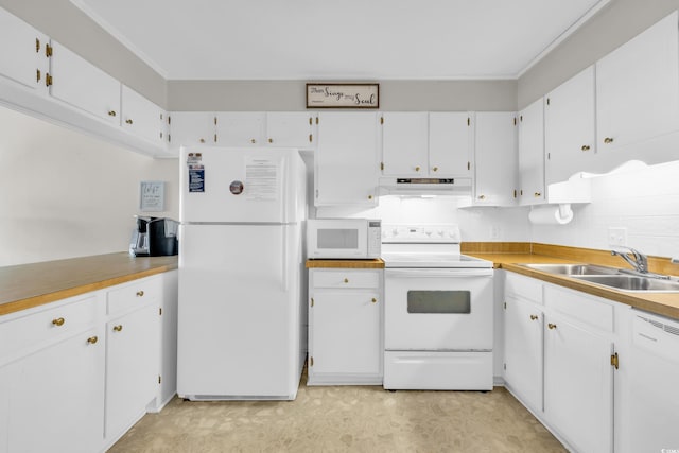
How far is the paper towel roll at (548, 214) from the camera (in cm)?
239.3
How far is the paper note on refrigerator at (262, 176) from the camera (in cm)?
205.7
